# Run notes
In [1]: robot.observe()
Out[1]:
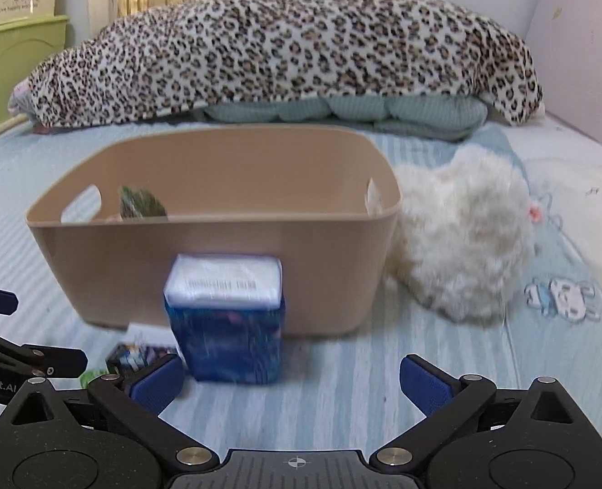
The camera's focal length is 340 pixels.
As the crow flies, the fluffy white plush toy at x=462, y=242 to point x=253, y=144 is 0.240 meters.
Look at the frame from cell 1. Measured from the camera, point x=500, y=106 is 0.669 meters away.
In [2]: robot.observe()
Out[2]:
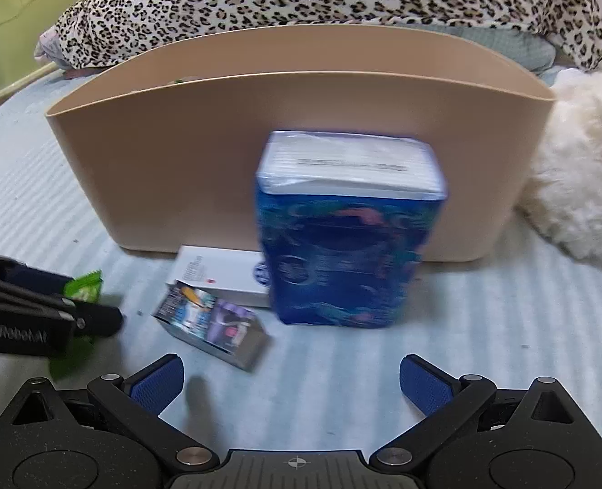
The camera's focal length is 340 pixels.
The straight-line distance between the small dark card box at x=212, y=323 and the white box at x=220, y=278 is 0.034 meters.
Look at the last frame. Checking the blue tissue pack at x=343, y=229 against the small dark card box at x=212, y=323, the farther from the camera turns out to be the small dark card box.
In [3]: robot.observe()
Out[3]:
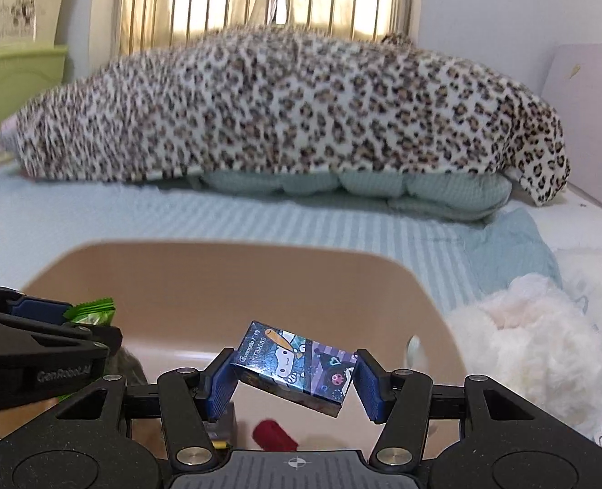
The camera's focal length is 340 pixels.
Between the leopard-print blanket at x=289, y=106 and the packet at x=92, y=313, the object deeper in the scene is the leopard-print blanket.
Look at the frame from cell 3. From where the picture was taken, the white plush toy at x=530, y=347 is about 0.185 meters away.
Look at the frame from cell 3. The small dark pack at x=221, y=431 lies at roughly 0.203 meters from the camera.
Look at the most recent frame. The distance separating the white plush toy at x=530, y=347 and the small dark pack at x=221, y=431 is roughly 0.221 meters.
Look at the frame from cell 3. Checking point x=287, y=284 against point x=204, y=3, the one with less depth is point x=287, y=284.
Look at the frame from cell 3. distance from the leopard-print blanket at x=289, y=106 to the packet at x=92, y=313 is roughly 0.539 meters
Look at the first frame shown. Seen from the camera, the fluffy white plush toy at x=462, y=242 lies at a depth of 0.257 meters.
